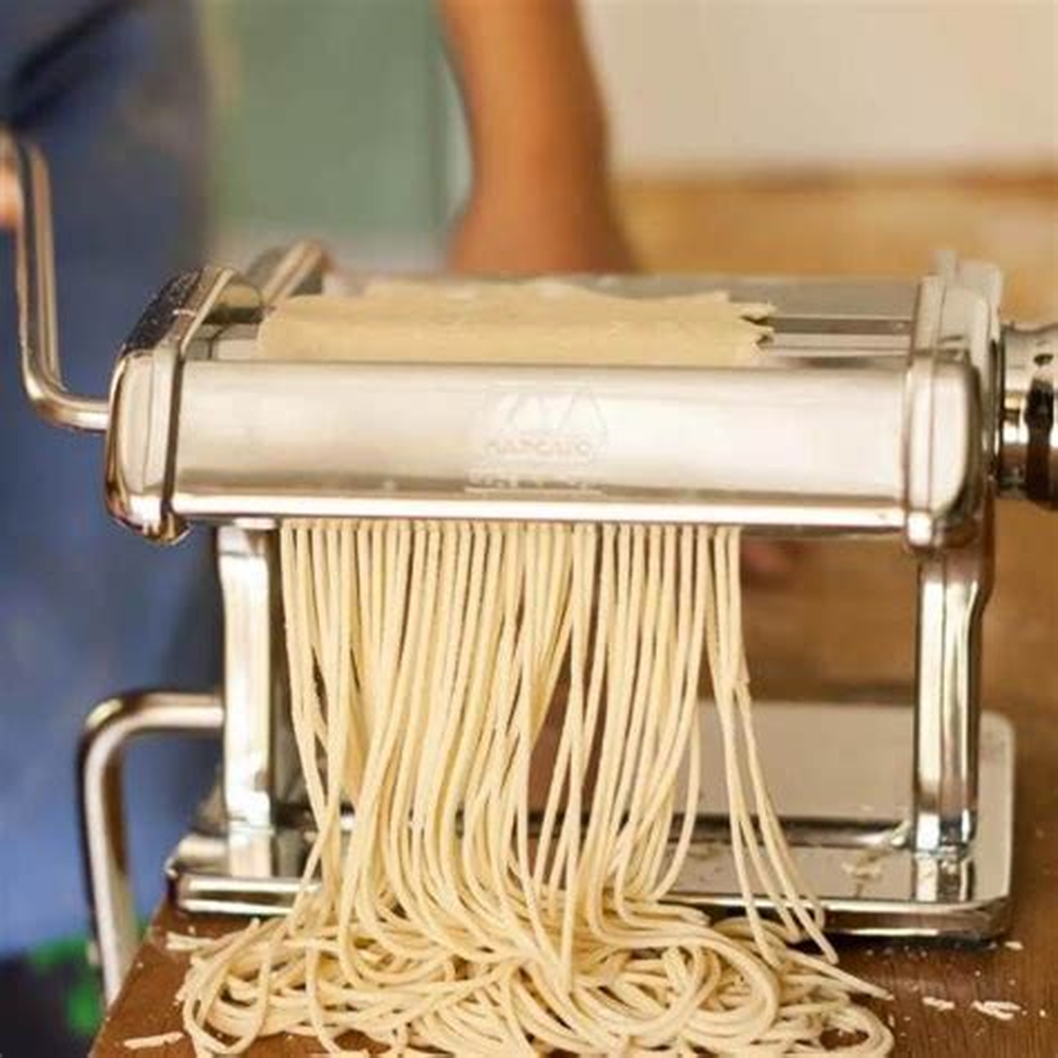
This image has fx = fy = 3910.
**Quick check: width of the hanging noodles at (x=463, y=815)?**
~14.2cm

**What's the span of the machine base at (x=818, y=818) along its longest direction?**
~19.5cm

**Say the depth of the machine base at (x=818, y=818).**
~91.0cm

